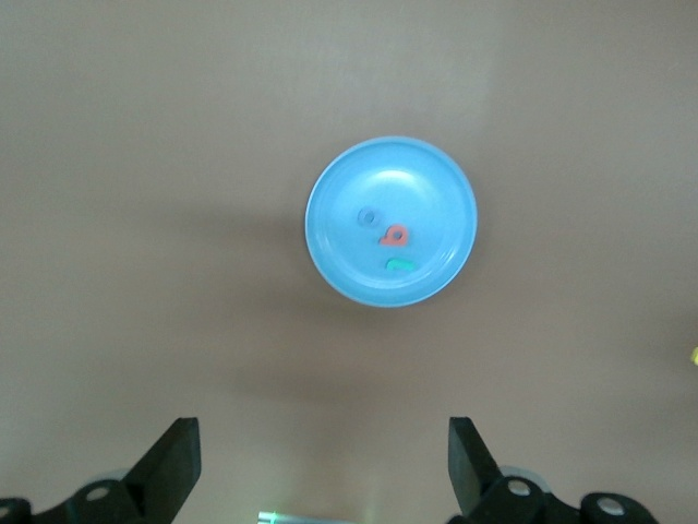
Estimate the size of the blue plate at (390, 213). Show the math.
Real size ≈ 19.7 cm
Opposite edges: (305, 221), (476, 221)
Size in pixels = 476 − 305 = 171 px
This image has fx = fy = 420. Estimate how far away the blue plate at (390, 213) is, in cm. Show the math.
Distance from the camera = focal length × real size / size in pixels = 420 × 19.7 / 171 = 48.4 cm
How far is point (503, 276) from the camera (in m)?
0.535
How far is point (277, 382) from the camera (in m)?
0.570
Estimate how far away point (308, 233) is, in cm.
48.7
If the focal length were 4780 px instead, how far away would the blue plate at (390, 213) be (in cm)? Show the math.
Distance from the camera = focal length × real size / size in pixels = 4780 × 19.7 / 171 = 550.7 cm
